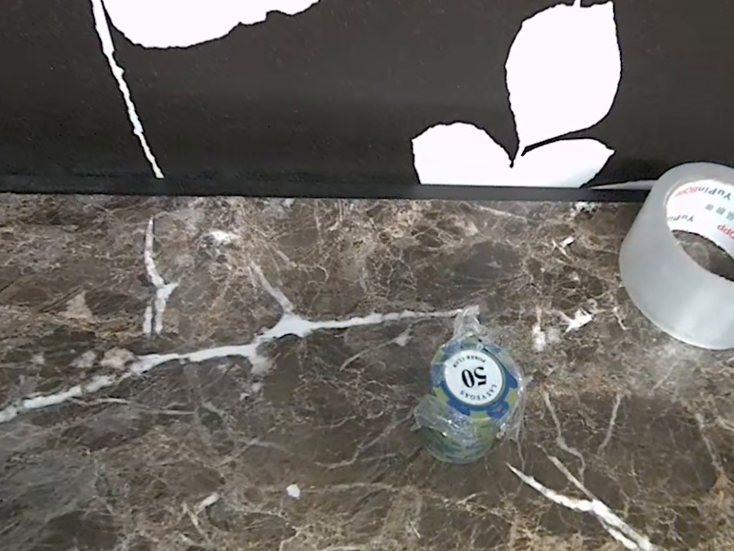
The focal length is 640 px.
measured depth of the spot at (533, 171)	44 cm
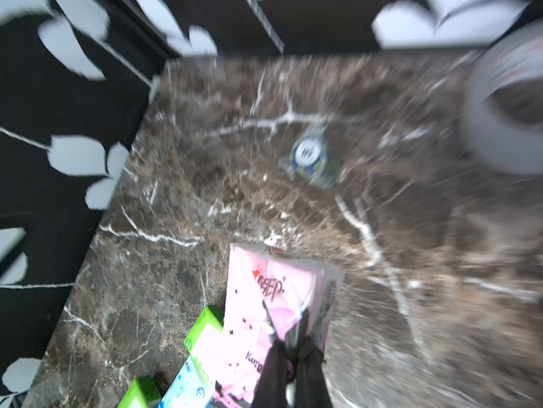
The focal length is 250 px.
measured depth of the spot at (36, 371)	53 cm
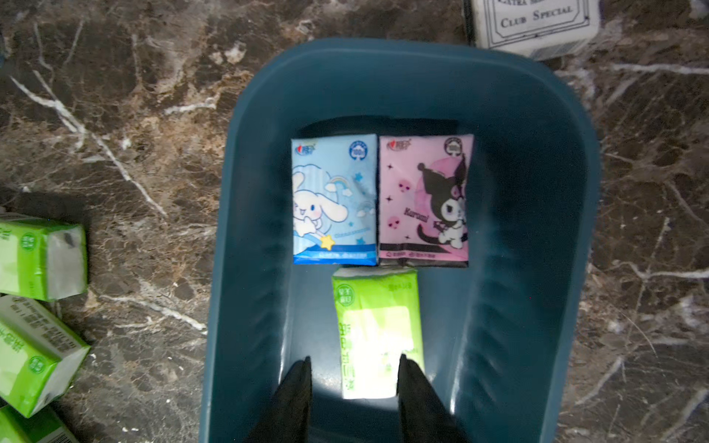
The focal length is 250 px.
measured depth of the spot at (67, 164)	20 cm
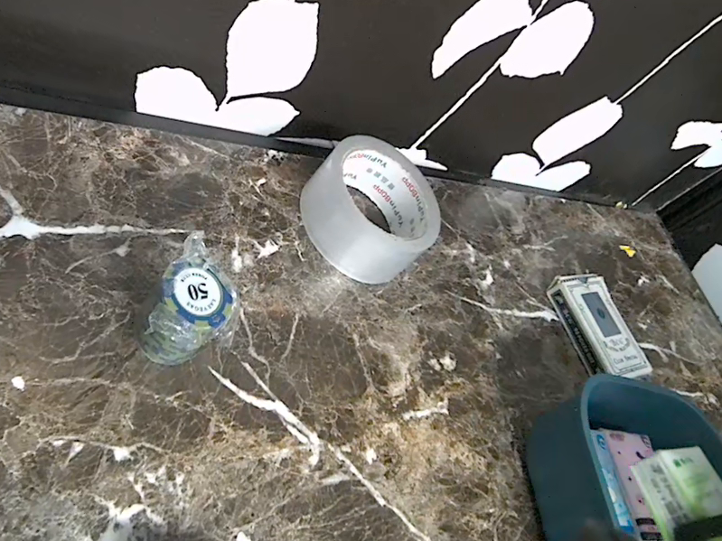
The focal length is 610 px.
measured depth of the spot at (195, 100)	45 cm
